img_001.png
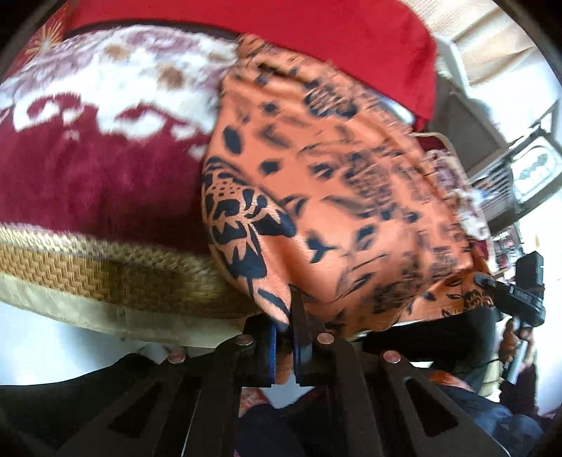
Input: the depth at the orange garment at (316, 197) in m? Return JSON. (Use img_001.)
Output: {"answer_m": 0.14}
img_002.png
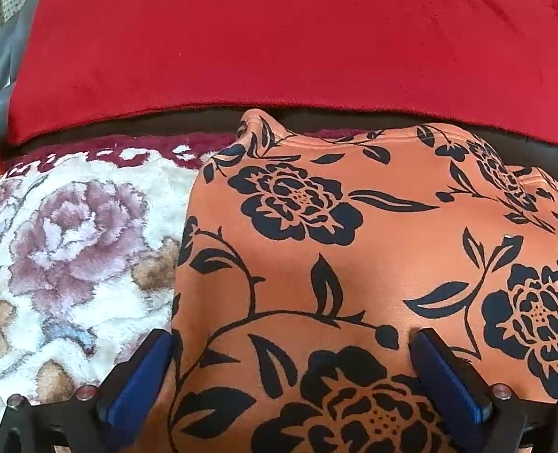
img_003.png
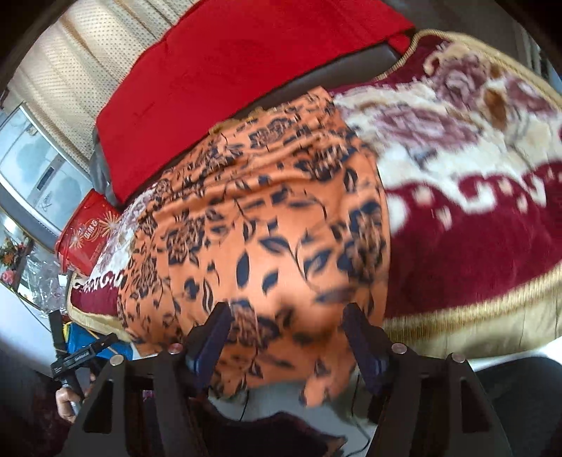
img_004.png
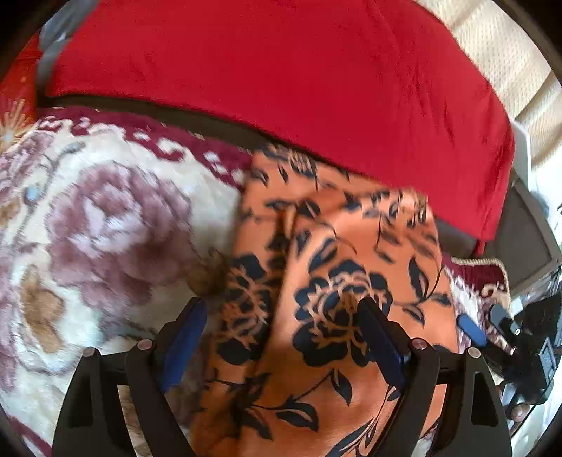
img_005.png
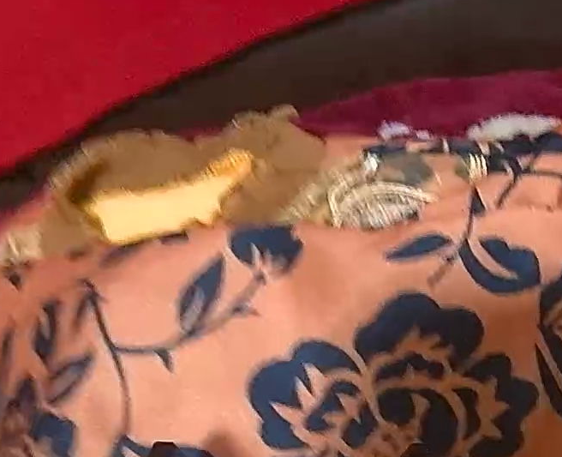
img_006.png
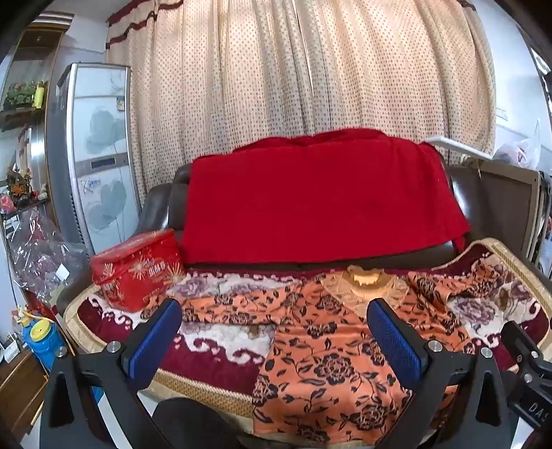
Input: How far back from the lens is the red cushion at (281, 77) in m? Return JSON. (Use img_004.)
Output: {"answer_m": 0.26}
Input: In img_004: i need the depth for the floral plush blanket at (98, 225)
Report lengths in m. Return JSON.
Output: {"answer_m": 0.13}
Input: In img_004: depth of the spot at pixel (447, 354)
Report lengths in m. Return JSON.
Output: {"answer_m": 0.06}
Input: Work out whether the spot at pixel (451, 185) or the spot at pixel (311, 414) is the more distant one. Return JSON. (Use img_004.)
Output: {"answer": "spot at pixel (451, 185)"}
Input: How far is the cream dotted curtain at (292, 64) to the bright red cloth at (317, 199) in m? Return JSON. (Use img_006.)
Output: {"answer_m": 0.82}
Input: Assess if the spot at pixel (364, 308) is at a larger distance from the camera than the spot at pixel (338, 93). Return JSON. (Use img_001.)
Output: {"answer": false}
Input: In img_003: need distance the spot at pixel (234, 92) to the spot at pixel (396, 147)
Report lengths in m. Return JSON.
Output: {"answer_m": 0.51}
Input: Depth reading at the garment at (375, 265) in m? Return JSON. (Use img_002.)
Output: {"answer_m": 0.13}
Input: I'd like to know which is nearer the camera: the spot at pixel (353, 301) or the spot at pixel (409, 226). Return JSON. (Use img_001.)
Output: {"answer": "spot at pixel (353, 301)"}
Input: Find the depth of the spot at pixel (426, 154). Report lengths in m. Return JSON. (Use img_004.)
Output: {"answer_m": 0.34}
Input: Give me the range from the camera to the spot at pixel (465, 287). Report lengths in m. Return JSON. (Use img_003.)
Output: {"answer_m": 0.10}
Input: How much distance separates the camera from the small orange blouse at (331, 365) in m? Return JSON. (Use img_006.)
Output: {"answer_m": 0.33}
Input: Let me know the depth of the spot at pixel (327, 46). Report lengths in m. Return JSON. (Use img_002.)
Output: {"answer_m": 0.29}
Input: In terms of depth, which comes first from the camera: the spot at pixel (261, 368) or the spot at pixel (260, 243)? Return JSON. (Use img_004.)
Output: {"answer": "spot at pixel (261, 368)"}
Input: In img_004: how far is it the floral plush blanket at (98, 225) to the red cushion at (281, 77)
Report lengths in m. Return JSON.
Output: {"answer_m": 0.31}
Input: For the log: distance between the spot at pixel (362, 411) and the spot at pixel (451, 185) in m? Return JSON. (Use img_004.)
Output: {"answer_m": 0.50}
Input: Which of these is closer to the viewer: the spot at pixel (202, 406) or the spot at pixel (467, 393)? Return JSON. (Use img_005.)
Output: {"answer": "spot at pixel (467, 393)"}
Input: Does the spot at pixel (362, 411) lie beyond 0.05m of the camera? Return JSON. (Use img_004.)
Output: {"answer": true}
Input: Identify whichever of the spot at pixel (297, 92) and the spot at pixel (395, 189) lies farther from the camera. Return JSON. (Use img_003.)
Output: {"answer": "spot at pixel (297, 92)"}
